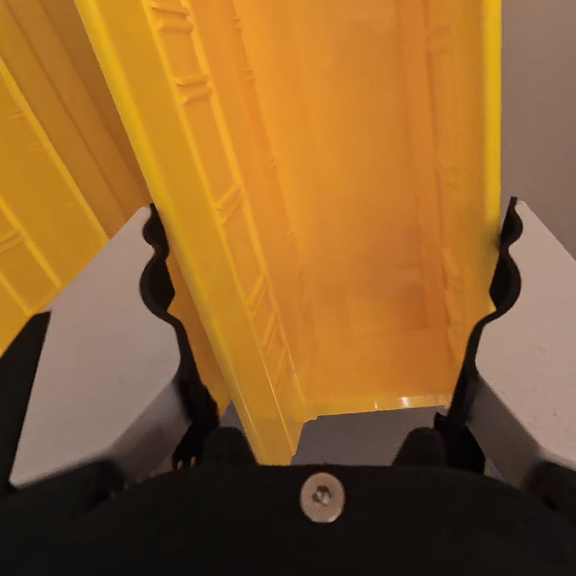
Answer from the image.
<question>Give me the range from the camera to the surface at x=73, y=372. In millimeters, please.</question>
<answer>80 mm</answer>
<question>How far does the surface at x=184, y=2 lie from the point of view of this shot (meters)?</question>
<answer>0.131 m</answer>
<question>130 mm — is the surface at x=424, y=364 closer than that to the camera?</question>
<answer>Nope</answer>
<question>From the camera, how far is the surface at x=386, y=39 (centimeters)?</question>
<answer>16.0 cm</answer>
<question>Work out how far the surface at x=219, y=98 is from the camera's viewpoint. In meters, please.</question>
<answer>0.151 m</answer>
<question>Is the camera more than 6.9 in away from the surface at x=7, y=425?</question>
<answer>Nope</answer>
